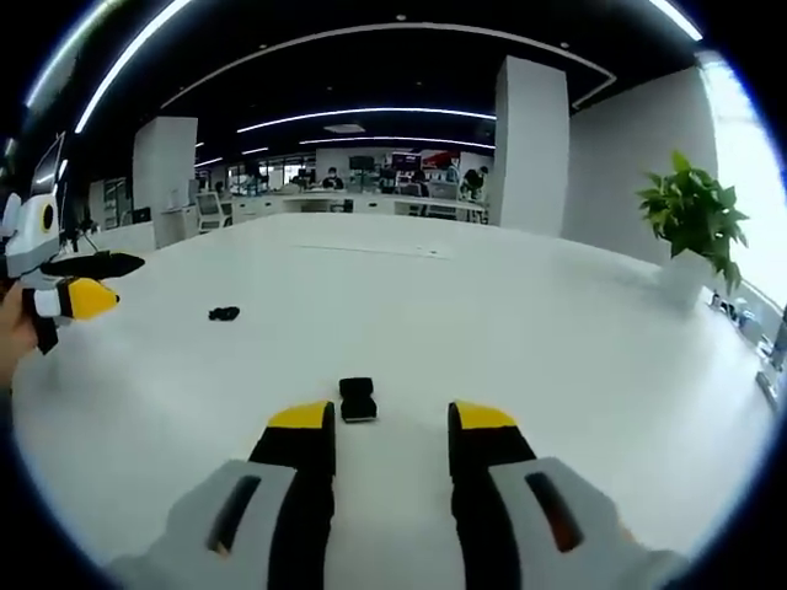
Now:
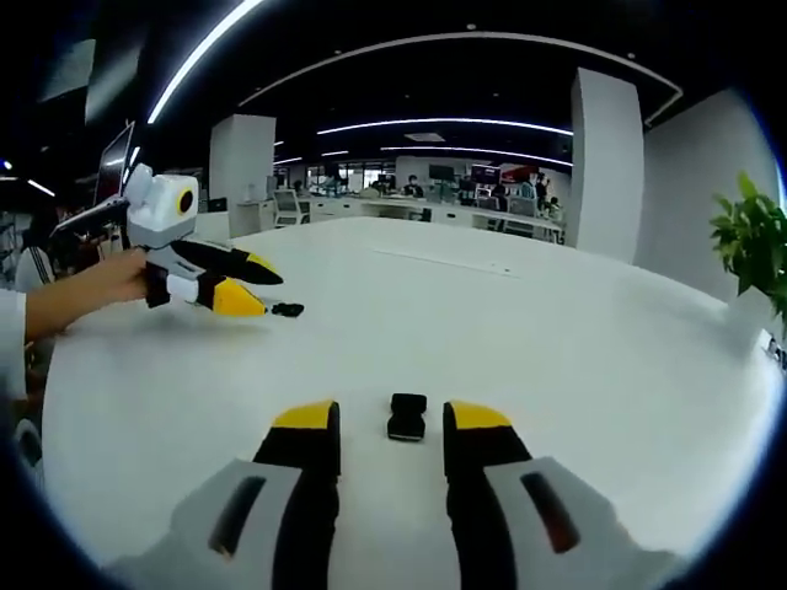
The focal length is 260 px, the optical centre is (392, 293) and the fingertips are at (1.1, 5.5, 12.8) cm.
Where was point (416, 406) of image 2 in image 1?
[363, 389]
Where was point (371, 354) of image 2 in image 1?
[314, 346]
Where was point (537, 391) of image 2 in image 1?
[484, 363]
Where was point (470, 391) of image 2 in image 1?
[421, 374]
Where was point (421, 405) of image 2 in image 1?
[368, 387]
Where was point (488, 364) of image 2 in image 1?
[431, 343]
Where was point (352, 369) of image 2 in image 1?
[297, 363]
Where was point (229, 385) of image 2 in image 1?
[178, 397]
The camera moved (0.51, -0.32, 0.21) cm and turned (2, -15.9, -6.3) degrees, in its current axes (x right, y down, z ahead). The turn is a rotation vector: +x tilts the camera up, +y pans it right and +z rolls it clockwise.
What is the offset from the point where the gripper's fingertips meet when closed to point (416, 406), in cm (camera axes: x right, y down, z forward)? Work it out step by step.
Same point in image 1: (363, 389)
Lens distortion: too large to triangulate
Estimated depth: about 13.7 cm
Right of the camera: about 1.3 cm
Down from the camera: about 6.4 cm
Offset = (right, down, depth) - fingertips = (1.3, 6.4, 13.7) - (1.1, 5.5, 12.8) = (0.2, 0.9, 0.9) cm
If I closed now, would that point be between the fingertips? maybe
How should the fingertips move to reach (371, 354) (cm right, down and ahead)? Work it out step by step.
Same point in image 1: (314, 346)
Lens distortion: too large to triangulate
Estimated depth: about 19.5 cm
Right of the camera = (x - centre x) * depth / focal length = (371 - 392) * 19.5 / 260 = -1.6 cm
Down from the camera = (y - centre y) * depth / focal length = (354 - 293) * 19.5 / 260 = 4.6 cm
Offset = (right, down, depth) - fingertips = (-1.6, 4.6, 19.5) - (1.1, 5.5, 12.8) = (-2.7, -0.9, 6.7) cm
If I closed now, would that point be between the fingertips? no
